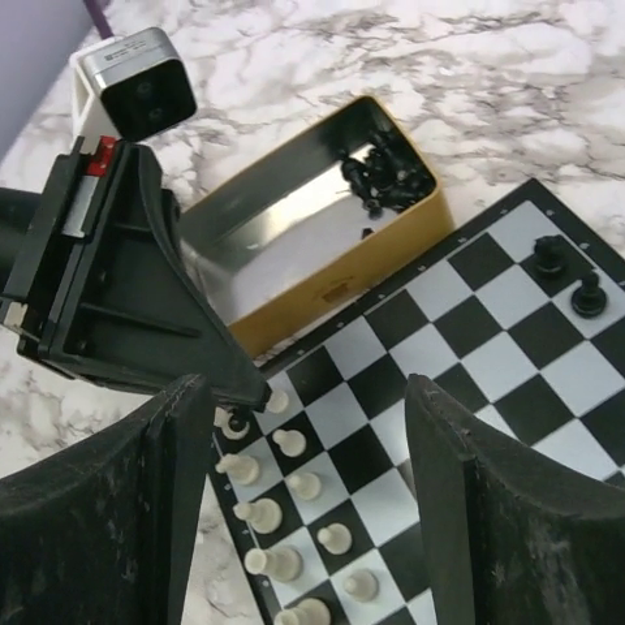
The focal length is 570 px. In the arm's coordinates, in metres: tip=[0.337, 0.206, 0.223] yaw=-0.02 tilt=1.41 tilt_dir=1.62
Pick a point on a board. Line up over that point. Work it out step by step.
Board: at (612, 389)
Where the gripper would land: (454, 520)
Gap right in the picture ≈ 0.093 m
Gap up in the picture ≈ 0.056 m
Picture right, in the arm's axes = (cos(yaw), sin(yaw)) = (cos(-0.02), sin(-0.02)) = (1.000, -0.020)
Picture up, in the arm's axes = (-sin(yaw), cos(yaw)) = (0.020, 1.000)
Move = gap right * picture right + gap up * picture up = 0.093 * (1.000, -0.020) + 0.056 * (0.020, 1.000) = (0.094, 0.054) m
New position = tip + move = (0.337, 0.206) + (0.094, 0.054) = (0.431, 0.260) m
Distance to move = sqrt(0.094^2 + 0.054^2) = 0.108 m
Lined up before moving (within 0.02 m)? 0.108 >= 0.02, so no
